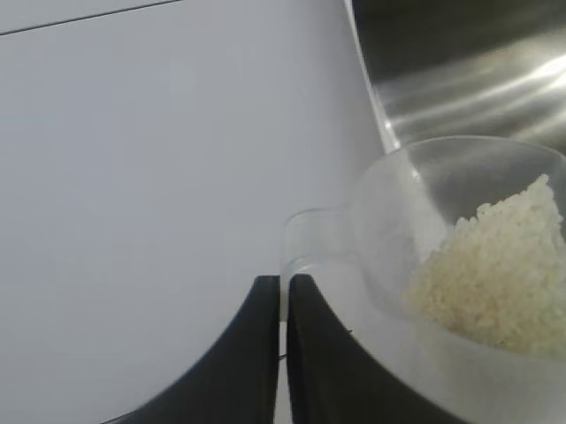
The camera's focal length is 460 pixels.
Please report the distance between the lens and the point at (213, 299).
About 0.415 m

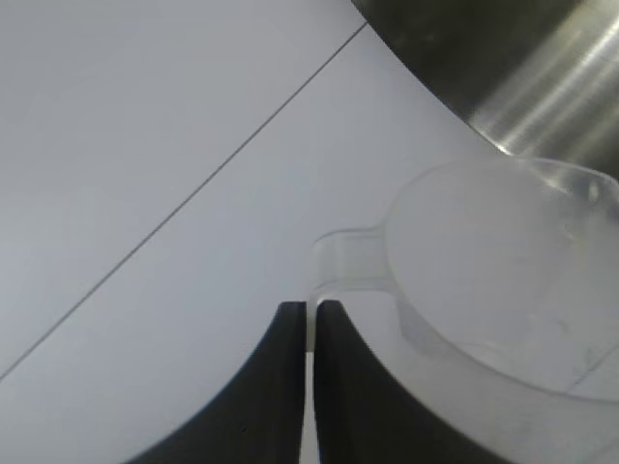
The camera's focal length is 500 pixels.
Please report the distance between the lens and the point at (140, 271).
About 0.446 m

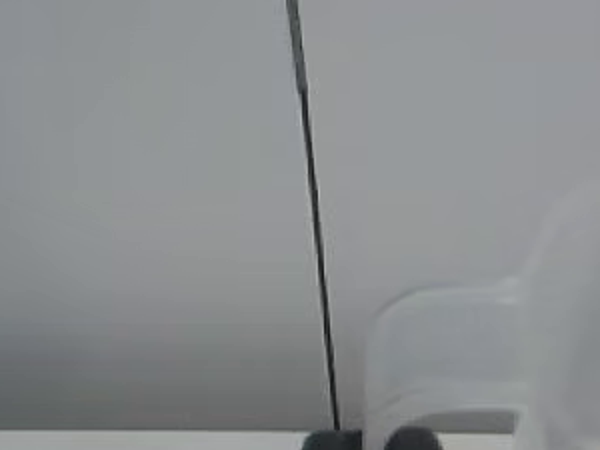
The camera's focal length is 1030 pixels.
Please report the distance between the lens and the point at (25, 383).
About 0.578 m

